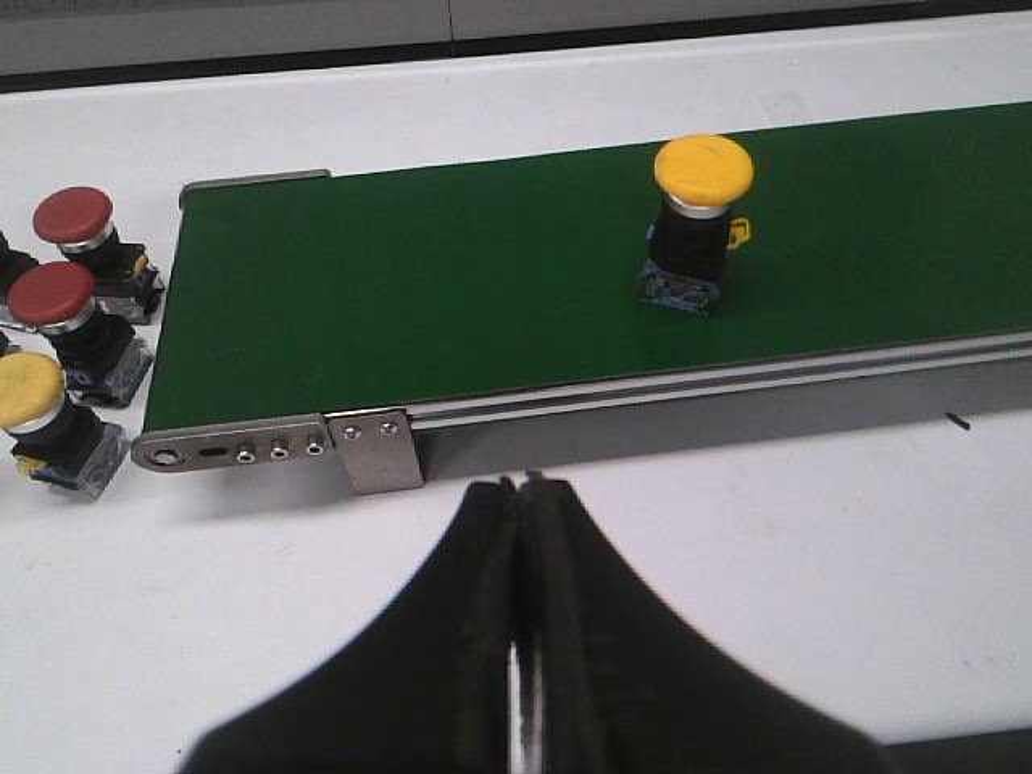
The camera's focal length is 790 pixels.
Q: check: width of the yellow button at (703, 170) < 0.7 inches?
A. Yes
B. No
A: B.
